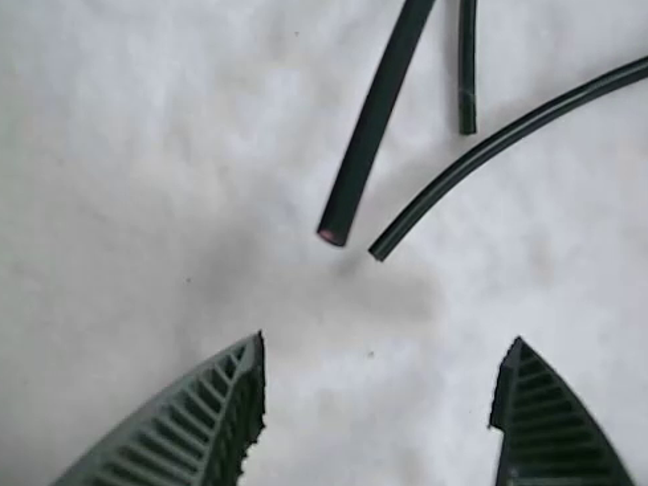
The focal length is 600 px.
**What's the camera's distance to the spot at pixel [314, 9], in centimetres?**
13.7 cm

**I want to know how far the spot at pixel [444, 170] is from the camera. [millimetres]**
138 mm

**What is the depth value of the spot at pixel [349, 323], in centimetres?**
14.5 cm

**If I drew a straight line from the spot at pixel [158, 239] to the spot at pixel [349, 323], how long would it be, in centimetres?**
5.1 cm

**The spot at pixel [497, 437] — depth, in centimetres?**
14.5 cm

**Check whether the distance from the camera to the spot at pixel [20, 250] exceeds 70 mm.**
yes

